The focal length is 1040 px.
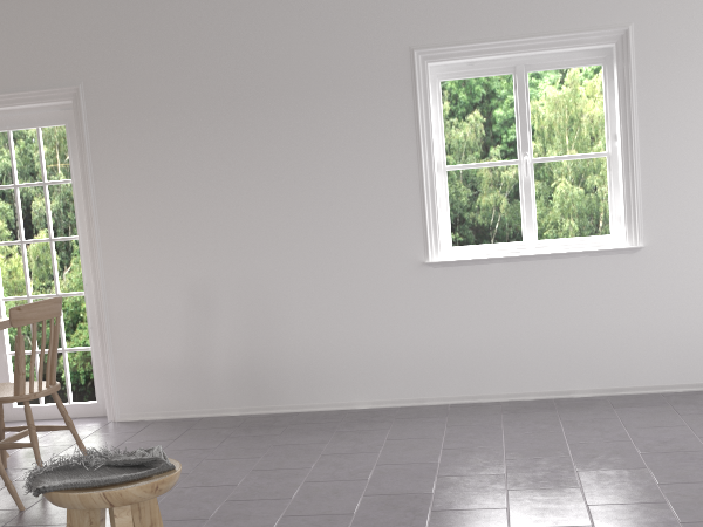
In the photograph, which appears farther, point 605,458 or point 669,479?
point 605,458

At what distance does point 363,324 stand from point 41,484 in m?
3.33

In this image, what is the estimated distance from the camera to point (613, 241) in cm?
618

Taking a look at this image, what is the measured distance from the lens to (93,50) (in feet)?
20.7

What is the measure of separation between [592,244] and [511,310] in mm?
631

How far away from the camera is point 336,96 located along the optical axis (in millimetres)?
6150

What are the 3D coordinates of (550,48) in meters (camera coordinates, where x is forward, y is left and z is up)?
(6.01, -1.13, 1.22)

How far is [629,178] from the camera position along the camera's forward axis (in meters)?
5.99

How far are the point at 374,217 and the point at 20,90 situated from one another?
230 centimetres

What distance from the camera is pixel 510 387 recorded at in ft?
20.1

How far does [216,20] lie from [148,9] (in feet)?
1.38

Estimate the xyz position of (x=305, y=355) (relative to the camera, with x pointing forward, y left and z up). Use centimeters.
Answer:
(628, 28, -56)

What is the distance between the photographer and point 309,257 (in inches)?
246

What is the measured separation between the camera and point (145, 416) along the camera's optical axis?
21.1 feet

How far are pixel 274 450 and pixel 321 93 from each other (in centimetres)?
214

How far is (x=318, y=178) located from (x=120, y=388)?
5.93 feet

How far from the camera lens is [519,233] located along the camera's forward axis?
6276 millimetres

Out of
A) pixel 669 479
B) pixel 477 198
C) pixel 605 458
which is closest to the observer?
pixel 669 479

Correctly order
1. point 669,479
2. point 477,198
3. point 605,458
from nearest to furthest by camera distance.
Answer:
point 669,479 → point 605,458 → point 477,198

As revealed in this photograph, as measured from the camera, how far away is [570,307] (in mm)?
6058

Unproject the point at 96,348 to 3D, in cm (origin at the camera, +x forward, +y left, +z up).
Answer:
(666, 164, -55)

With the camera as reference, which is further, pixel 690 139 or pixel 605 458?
pixel 690 139

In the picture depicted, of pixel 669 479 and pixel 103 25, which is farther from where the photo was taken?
pixel 103 25
